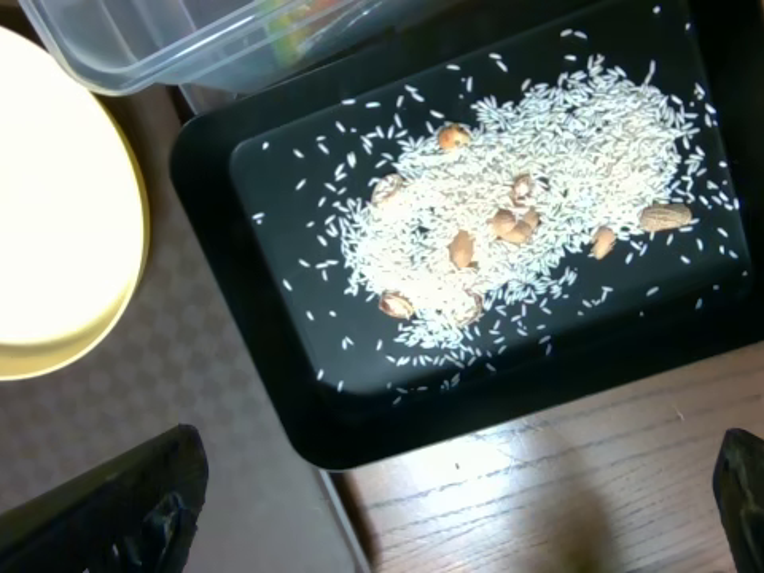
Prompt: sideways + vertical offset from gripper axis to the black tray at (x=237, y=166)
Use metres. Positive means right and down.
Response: -0.116, -0.014

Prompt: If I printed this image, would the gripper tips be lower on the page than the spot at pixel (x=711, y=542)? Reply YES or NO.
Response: NO.

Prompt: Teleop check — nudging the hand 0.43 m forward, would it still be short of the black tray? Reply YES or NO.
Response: NO.

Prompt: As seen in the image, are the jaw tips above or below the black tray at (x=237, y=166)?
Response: Below.

